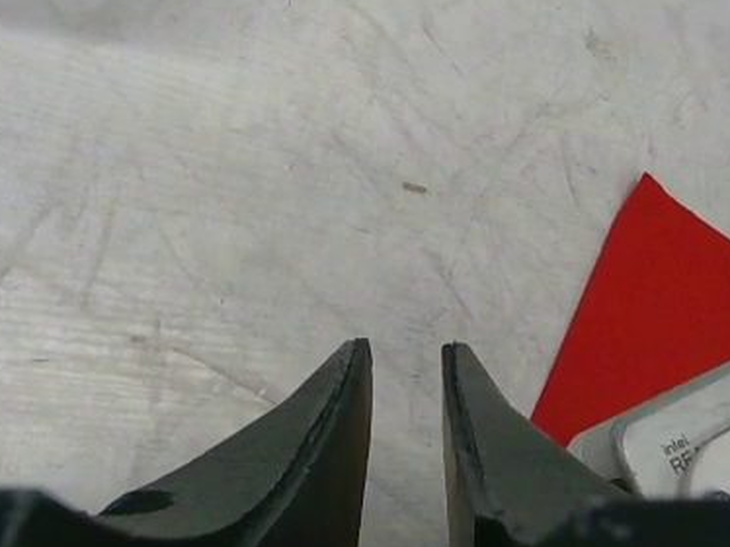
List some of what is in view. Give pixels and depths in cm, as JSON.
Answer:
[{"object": "napkin", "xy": [693, 299], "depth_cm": 34.9}]

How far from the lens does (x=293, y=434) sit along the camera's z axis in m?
0.10

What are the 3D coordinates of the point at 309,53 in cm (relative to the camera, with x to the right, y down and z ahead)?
(-2.2, -8.9, 31.5)

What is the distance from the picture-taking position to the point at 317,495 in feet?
0.28

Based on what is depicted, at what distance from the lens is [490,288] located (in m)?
0.32

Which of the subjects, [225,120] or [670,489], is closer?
[670,489]

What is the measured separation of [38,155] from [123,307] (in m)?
0.06

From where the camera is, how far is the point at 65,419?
0.847ft

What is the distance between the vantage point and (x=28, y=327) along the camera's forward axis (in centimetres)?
26.1

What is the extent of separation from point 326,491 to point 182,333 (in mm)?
194

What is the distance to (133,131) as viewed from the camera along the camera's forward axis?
286 millimetres

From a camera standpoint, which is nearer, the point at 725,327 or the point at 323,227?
the point at 323,227

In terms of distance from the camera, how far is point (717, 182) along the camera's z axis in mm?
371

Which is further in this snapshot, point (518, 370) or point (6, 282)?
point (518, 370)

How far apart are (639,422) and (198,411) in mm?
177

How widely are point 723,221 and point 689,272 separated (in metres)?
0.04

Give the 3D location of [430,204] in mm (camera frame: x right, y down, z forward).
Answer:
(28, -29, 317)

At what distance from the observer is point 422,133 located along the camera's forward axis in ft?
1.06
